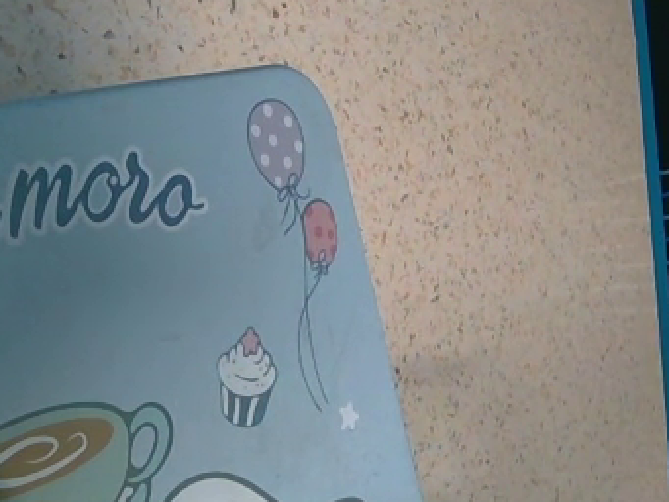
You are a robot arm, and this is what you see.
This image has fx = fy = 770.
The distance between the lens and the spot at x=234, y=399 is 126 mm.
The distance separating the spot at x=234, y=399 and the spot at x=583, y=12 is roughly 456 mm.
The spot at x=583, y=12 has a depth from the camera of 507 mm.
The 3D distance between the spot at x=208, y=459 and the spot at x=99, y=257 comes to 38 mm.
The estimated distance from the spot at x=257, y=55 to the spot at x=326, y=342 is 136 mm.
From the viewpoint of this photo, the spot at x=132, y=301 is 112 mm away.
